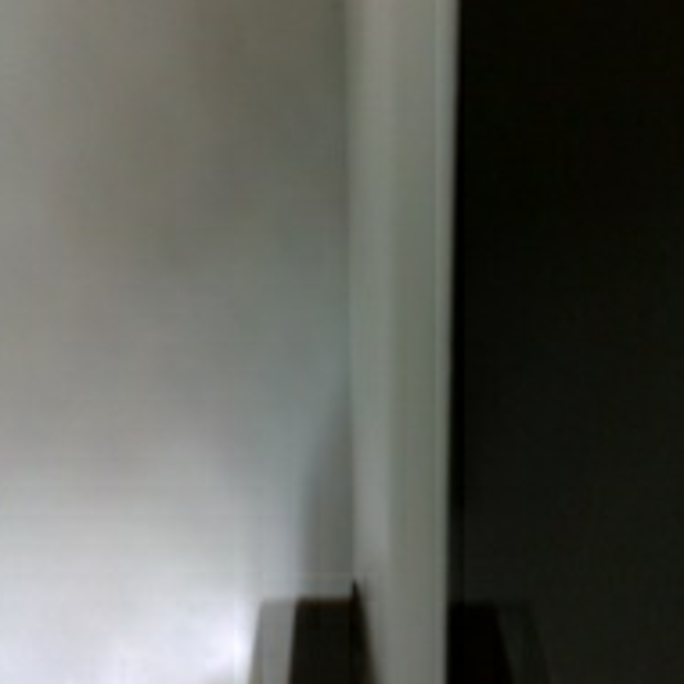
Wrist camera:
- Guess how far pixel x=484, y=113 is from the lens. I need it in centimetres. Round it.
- Approximately 8 cm.
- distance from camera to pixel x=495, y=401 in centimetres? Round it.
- The camera is 9 cm from pixel x=495, y=401.
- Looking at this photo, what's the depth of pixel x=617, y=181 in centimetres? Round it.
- About 9 cm from the camera.
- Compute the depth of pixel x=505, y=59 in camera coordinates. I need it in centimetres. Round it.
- Around 9 cm.
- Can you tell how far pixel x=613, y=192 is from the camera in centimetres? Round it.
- Approximately 9 cm.
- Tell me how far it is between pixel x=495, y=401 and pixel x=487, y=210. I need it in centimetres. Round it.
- I get 2 cm.
